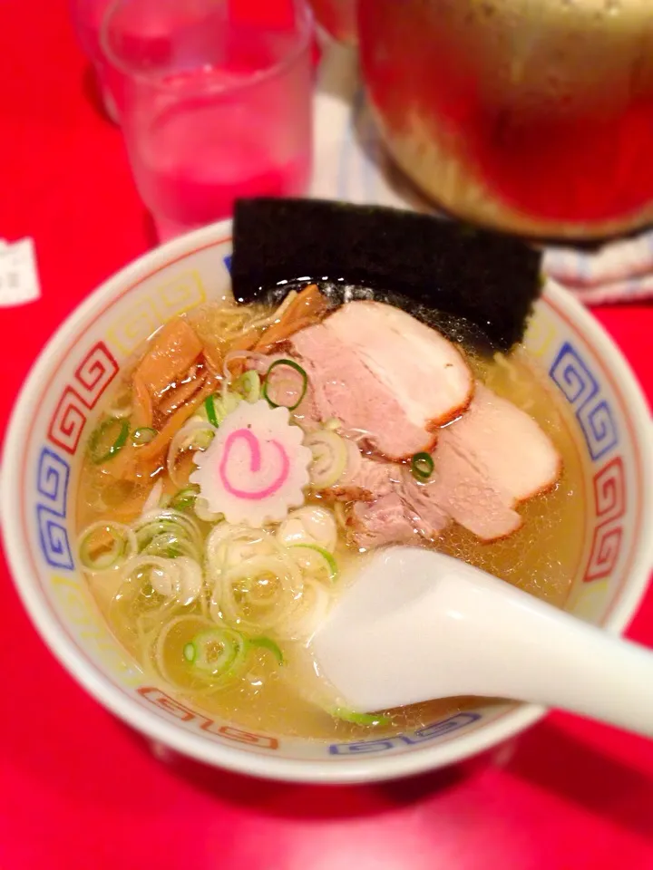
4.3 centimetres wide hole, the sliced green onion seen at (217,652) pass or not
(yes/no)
Yes.
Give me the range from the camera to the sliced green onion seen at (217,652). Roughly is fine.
33 centimetres.
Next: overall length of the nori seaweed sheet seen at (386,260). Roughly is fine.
11 centimetres.
